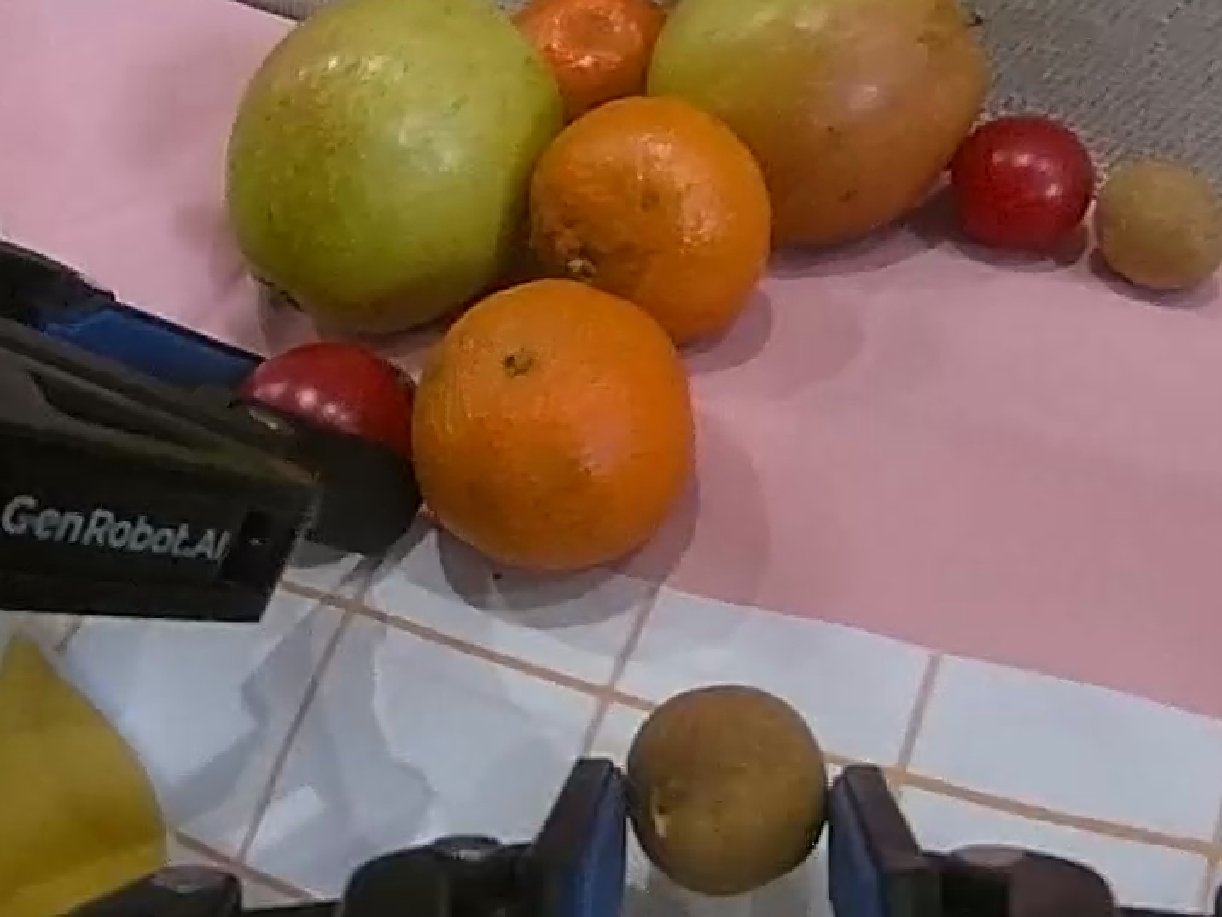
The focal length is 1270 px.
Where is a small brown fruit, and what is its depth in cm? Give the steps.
Pixel: (727, 788)
Endpoints: (726, 685), (726, 897)
Span in pixels = 897 - 685 = 212 px
Real span ≈ 2.4 cm
Distance from the camera = focal length × real span / span in pixels = 1270 × 2.4 / 212 = 14.4 cm
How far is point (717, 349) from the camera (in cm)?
23.5
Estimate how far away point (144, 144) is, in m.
0.28
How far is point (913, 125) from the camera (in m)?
0.23
